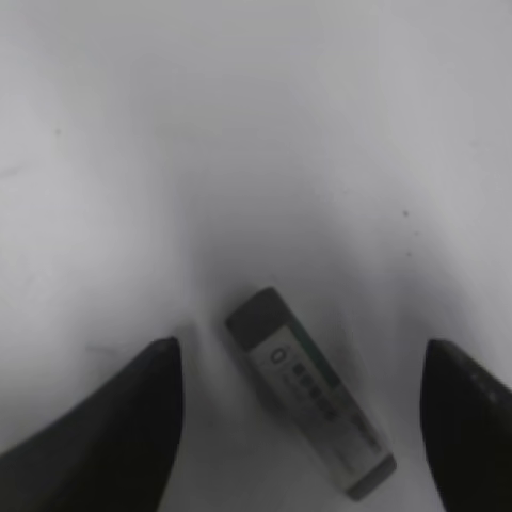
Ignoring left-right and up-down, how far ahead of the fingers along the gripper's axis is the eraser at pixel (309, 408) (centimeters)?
1.6 centimeters
